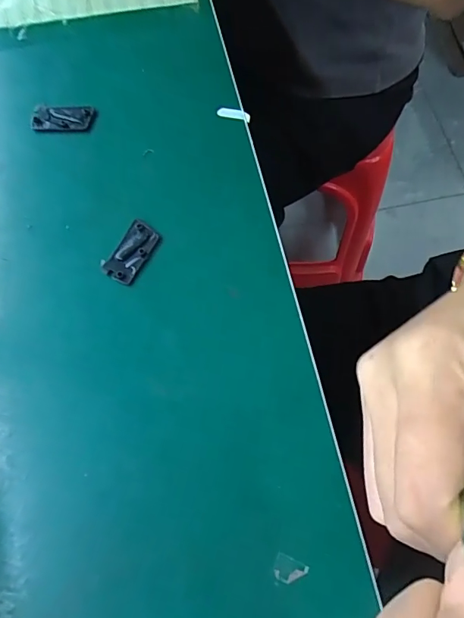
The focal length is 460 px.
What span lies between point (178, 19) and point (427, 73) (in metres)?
1.153

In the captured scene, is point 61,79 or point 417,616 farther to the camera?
point 61,79

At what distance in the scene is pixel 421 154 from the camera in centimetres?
112.2

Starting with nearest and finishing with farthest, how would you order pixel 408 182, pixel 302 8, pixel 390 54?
pixel 302 8 < pixel 390 54 < pixel 408 182

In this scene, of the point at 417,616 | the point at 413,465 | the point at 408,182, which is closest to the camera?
the point at 417,616

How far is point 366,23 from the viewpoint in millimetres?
435

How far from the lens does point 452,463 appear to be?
0.401 ft

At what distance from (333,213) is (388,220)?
142mm

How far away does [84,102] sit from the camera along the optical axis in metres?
0.267

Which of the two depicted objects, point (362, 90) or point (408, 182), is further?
point (408, 182)

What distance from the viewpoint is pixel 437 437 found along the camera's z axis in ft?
0.410

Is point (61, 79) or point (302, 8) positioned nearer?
point (61, 79)

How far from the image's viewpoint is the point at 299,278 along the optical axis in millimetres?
914

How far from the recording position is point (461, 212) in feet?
3.660

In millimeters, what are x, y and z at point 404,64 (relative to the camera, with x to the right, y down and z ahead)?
(185, -262, 488)

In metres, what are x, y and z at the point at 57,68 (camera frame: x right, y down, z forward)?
(-0.105, -0.145, 0.274)

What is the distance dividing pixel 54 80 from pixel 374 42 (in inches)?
13.06

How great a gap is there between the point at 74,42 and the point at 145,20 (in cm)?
4.8

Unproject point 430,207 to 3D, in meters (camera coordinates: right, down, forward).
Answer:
(0.485, -0.249, 1.113)

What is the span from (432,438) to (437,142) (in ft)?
3.979

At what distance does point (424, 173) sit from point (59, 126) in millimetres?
1060

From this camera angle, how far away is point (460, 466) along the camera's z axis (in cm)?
12.2

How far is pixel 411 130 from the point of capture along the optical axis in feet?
3.733
